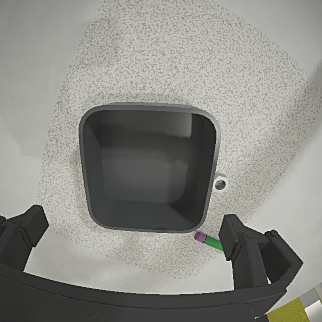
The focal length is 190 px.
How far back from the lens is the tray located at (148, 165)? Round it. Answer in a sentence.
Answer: Looking through the camera, the tray located at (148, 165) is about 19 centimetres away.
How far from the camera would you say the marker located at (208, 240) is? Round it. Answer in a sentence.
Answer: From where the picture was taken, the marker located at (208, 240) is about 22 centimetres away.
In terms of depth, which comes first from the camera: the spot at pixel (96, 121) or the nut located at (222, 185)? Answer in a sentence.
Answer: Out of the spot at pixel (96, 121) and the nut located at (222, 185), closest to the camera is the spot at pixel (96, 121).
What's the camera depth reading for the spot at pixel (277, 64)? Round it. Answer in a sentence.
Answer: The camera sees the spot at pixel (277, 64) at a depth of 15 centimetres.
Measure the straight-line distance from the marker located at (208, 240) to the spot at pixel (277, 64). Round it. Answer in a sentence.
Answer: Measured point to point, the marker located at (208, 240) and the spot at pixel (277, 64) are 22 centimetres apart.
